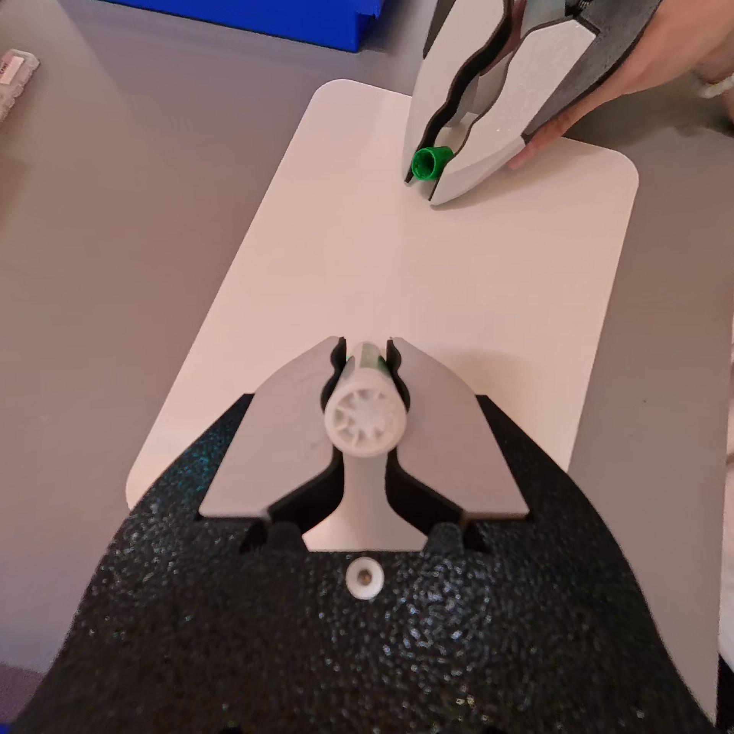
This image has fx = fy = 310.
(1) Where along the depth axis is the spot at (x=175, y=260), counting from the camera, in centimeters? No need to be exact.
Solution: 20 centimeters
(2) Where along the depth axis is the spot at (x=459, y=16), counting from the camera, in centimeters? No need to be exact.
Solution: 15 centimeters
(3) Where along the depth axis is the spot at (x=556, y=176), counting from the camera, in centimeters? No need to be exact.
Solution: 21 centimeters
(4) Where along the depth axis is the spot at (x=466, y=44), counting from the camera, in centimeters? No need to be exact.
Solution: 15 centimeters
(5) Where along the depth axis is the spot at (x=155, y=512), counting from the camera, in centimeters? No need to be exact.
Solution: 6 centimeters
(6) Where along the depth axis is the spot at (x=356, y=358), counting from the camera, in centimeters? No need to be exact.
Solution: 10 centimeters
